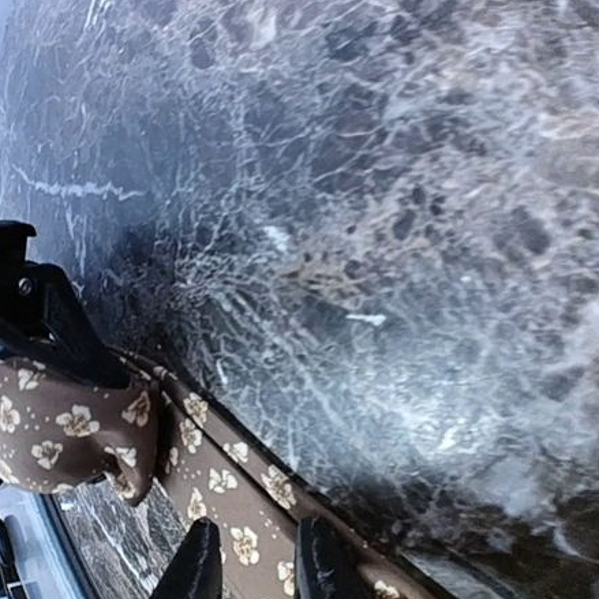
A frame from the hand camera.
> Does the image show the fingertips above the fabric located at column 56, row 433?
No.
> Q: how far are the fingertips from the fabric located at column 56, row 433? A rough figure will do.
Around 59 millimetres to the fabric located at column 56, row 433.
